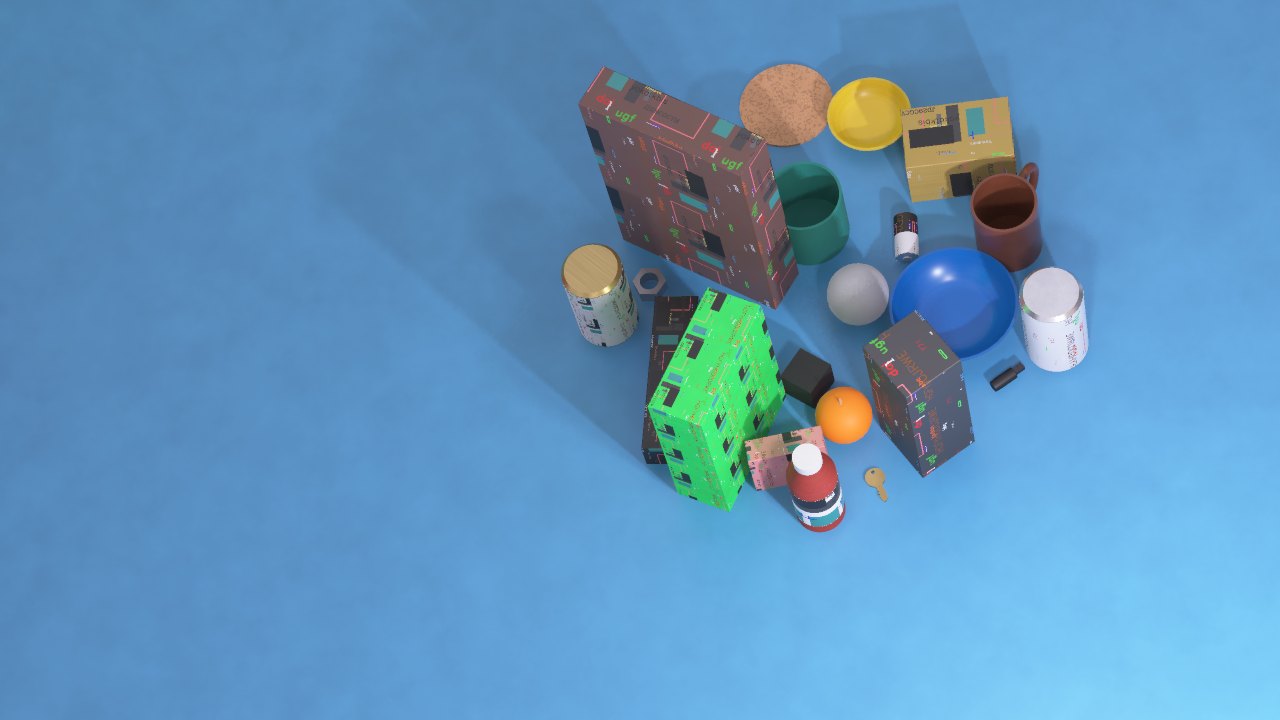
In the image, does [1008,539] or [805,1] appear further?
[805,1]

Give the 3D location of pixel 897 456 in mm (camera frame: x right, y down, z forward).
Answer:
(271, 102, 3868)

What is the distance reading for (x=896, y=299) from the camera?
391.9cm

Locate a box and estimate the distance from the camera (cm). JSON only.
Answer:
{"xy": [919, 393], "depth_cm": 369.3}

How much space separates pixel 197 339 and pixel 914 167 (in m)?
0.81

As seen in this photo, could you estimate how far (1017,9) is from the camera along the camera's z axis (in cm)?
409.2

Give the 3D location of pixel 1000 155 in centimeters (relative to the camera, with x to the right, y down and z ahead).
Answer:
(38.5, -21.8, 392.4)

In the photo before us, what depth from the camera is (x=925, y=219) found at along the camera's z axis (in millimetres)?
3990

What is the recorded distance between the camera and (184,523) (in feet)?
13.01

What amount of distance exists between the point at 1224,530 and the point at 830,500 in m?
0.41

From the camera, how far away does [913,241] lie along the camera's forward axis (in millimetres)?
3954

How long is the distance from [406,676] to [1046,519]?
0.69m

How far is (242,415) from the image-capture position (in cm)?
401.3

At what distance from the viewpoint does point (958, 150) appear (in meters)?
3.94

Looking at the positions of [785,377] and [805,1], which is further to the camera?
[805,1]

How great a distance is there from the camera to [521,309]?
4.02 meters

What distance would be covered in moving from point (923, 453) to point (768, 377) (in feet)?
0.59
